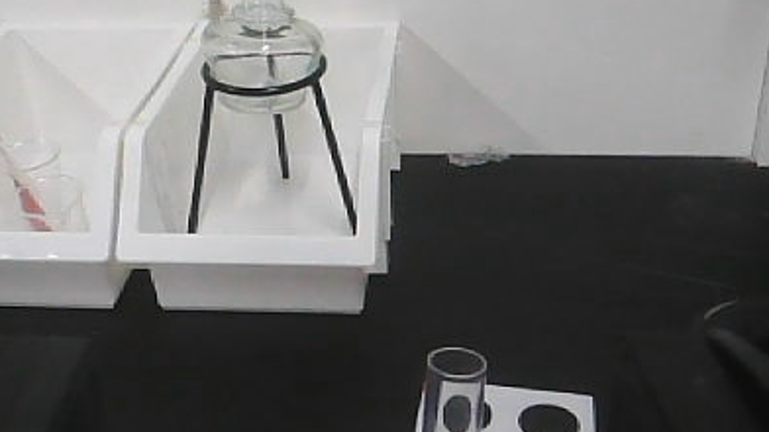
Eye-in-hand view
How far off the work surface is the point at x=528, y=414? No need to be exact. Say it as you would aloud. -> ninety-five millimetres
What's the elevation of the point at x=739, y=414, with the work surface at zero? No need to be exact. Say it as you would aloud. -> three hundred six millimetres
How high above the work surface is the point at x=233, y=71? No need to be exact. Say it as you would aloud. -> one hundred thirty-six millimetres
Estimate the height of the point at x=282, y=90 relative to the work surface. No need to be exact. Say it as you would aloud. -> one hundred twenty-five millimetres
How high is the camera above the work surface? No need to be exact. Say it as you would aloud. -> three hundred seventy-six millimetres
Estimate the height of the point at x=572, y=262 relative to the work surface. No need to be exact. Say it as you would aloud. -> zero millimetres
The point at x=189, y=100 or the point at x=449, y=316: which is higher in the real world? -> the point at x=189, y=100
